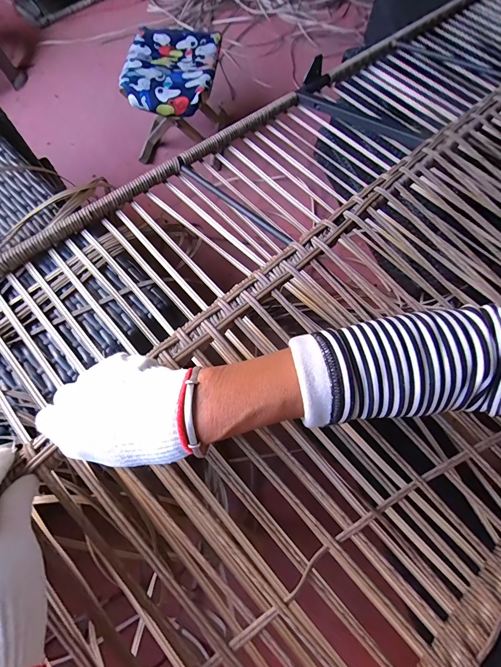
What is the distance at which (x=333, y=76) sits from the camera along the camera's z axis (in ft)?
1.94

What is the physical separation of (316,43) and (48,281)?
4.874 feet

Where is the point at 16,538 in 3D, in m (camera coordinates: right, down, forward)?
(-0.168, 0.148, 0.230)

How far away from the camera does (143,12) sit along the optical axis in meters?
1.38

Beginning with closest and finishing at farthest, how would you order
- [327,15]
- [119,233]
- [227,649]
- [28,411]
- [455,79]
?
1. [227,649]
2. [28,411]
3. [119,233]
4. [455,79]
5. [327,15]

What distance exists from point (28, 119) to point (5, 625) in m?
1.43

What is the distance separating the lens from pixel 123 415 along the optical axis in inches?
8.79

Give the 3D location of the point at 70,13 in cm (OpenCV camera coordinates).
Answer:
(-73.8, -131.9, 131.5)

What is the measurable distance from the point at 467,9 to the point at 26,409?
1.13 m

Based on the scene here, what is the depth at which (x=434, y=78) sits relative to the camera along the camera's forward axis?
64.8cm

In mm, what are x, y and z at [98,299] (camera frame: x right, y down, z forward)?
(-197, -45, 415)

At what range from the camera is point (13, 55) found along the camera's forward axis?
128.1 cm

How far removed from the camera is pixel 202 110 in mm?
1044

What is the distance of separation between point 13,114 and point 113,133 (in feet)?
1.20

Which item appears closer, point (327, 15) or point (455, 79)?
point (455, 79)

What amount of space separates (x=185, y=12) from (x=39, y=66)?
63.5 cm

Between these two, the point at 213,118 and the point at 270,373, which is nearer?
the point at 270,373

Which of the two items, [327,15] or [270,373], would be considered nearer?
[270,373]

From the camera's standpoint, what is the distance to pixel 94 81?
118.2cm

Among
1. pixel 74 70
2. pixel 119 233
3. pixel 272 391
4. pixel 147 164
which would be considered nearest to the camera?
pixel 272 391

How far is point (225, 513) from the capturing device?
1.081 ft

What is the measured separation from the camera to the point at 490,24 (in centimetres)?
68.0

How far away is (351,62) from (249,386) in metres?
0.69
